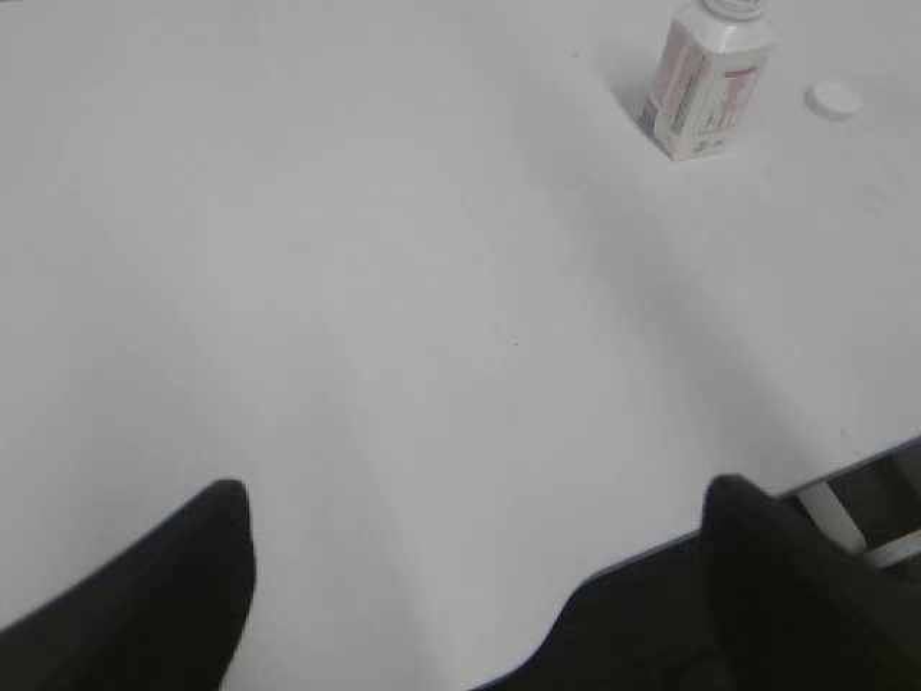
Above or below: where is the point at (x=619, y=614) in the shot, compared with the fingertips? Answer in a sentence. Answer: In the shot, the point at (x=619, y=614) is below the fingertips.
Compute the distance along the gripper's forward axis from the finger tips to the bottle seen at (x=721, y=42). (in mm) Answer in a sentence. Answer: Measured along the approach axis, the fingertips are short of the bottle seen at (x=721, y=42) by 401 mm.
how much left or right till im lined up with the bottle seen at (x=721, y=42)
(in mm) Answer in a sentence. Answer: The TCP must translate sideways to align with the bottle seen at (x=721, y=42), by 164 mm right.
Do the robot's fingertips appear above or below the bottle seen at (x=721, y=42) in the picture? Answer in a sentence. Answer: In the picture, the robot's fingertips are below the bottle seen at (x=721, y=42).
